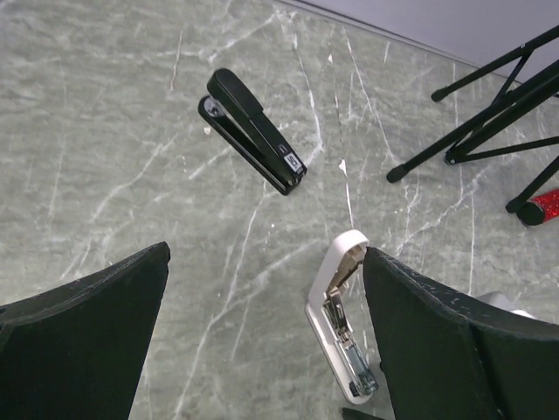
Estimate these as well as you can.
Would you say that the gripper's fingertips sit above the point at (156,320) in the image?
yes
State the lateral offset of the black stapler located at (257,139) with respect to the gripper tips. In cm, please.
2.0 to the left
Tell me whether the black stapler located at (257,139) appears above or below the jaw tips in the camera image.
above
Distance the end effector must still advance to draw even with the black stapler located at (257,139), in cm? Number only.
21.6
